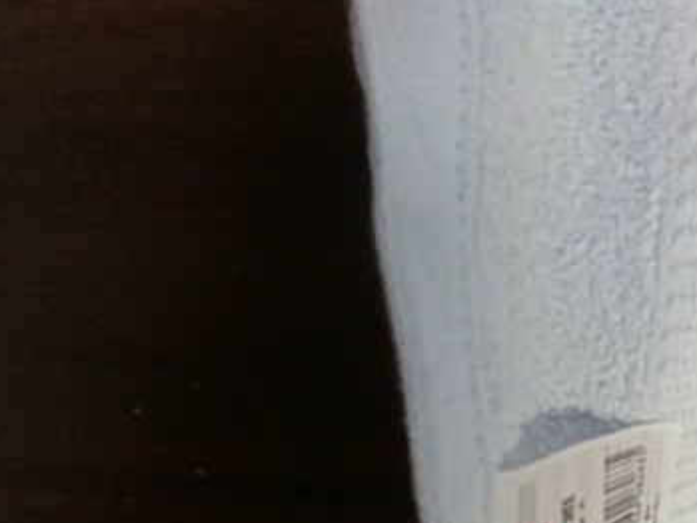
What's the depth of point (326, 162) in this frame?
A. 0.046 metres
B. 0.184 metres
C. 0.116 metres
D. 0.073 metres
C

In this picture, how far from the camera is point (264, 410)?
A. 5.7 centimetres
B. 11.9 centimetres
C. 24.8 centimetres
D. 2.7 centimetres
B

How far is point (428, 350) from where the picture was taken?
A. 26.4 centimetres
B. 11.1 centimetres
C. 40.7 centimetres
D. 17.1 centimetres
B

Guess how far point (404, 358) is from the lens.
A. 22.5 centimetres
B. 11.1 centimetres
B

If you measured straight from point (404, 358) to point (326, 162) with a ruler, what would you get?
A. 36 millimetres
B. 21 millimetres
A

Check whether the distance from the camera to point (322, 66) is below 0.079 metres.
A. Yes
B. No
B

